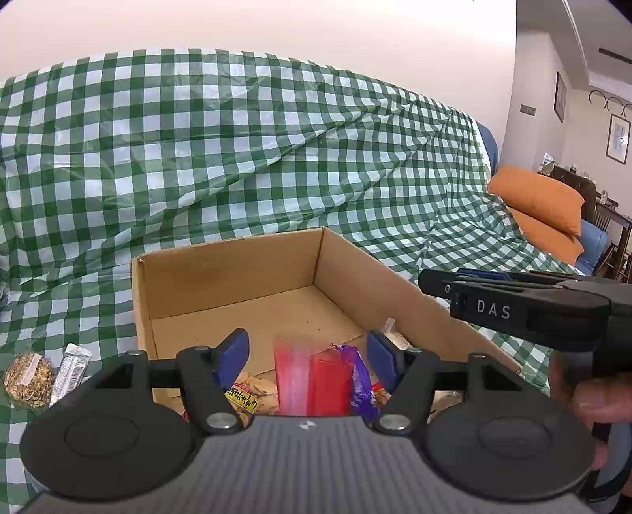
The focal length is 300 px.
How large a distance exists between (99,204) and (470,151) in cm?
129.1

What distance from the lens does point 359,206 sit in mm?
765

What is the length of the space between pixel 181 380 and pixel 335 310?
1.230ft

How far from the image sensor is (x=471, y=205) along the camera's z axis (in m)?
1.039

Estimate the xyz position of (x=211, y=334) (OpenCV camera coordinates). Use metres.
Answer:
(-0.128, 0.091, 0.364)

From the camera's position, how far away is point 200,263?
36.3cm

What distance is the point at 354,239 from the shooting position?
737 mm

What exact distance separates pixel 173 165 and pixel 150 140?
2.75 inches

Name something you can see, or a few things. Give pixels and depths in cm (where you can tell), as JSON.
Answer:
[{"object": "cardboard box", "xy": [252, 276], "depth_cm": 41.9}, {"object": "blurred red packet", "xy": [311, 381]}]

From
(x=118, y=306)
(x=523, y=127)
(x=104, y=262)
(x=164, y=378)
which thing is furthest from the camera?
(x=523, y=127)

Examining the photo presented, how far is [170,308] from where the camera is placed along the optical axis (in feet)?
1.215

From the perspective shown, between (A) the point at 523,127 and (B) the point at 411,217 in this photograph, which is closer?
(B) the point at 411,217

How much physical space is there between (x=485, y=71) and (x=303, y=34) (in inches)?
48.15

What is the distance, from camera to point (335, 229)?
733 millimetres

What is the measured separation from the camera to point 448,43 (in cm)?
92.8

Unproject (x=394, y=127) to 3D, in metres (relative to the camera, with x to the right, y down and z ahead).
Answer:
(0.252, -0.407, 0.783)

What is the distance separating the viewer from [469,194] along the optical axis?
1.058 metres

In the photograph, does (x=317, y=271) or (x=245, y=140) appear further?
(x=245, y=140)
